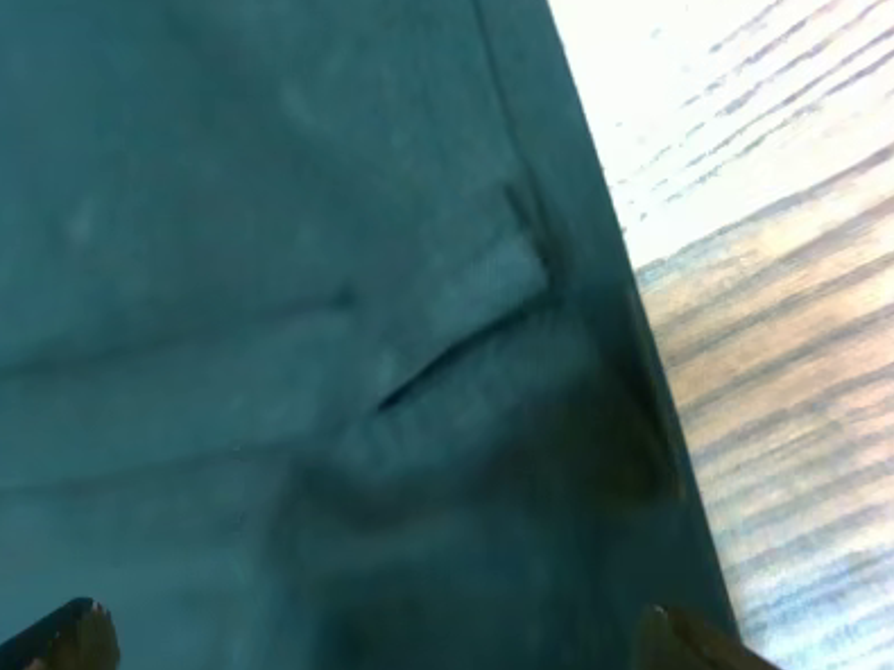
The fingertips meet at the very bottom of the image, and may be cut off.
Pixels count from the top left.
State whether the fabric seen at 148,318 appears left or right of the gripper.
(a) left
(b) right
(a)
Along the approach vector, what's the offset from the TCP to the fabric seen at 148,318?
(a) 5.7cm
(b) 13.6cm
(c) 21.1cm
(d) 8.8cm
(d)
